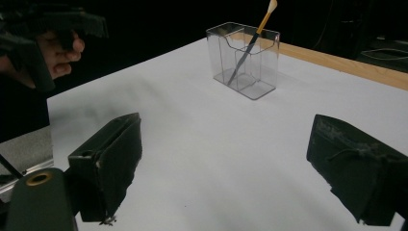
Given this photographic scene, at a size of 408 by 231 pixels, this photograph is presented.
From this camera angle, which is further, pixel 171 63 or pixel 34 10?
pixel 171 63

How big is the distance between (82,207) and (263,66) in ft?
1.050

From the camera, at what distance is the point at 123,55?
1143mm

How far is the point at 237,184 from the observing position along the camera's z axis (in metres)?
0.244

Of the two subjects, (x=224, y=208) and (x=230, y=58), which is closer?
(x=224, y=208)

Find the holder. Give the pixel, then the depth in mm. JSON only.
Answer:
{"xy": [245, 60], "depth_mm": 329}

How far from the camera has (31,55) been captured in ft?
0.647

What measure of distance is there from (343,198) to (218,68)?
36.2 centimetres

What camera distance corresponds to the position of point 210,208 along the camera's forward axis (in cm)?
22.7

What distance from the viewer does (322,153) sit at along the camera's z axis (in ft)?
0.251

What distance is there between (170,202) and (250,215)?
91 mm

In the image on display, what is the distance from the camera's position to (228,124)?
32.8cm

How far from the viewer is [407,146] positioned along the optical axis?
0.247m

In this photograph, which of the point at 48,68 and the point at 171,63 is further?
the point at 171,63

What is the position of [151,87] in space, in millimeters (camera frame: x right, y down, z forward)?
(-114, -62, 461)

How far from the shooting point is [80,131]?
375 millimetres

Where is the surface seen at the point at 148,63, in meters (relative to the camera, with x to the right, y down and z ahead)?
(-0.148, -0.138, 0.564)

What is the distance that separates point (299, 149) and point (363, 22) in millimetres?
1438
